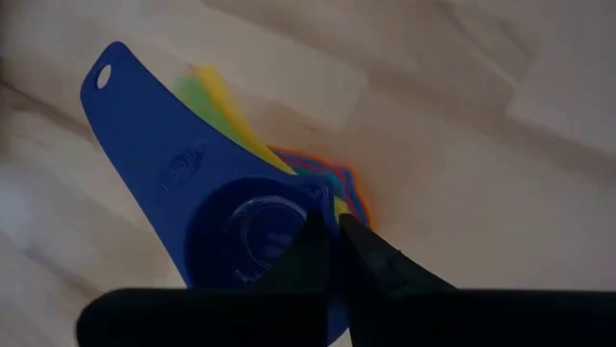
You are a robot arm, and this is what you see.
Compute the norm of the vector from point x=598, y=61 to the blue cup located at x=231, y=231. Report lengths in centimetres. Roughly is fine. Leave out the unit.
20
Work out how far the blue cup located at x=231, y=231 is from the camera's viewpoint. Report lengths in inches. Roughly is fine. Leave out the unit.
5
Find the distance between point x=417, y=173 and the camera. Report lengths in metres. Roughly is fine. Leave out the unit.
0.19
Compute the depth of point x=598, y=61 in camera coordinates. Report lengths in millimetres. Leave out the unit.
155
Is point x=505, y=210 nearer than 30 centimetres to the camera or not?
yes
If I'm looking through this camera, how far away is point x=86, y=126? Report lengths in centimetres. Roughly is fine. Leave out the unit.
27
